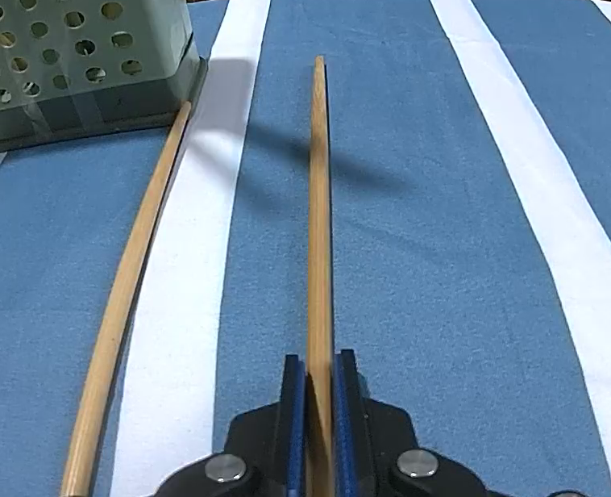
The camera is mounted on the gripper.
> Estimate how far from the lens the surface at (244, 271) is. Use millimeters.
It's roughly 159 mm from the lens.
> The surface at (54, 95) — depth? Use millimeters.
Close to 203 mm.
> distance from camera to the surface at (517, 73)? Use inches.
Roughly 8.9 in from the viewpoint.
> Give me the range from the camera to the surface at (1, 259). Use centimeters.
Depth: 17.5 cm.
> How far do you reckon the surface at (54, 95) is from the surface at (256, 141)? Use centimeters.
Close to 10.1 cm.
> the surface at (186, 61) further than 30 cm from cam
no
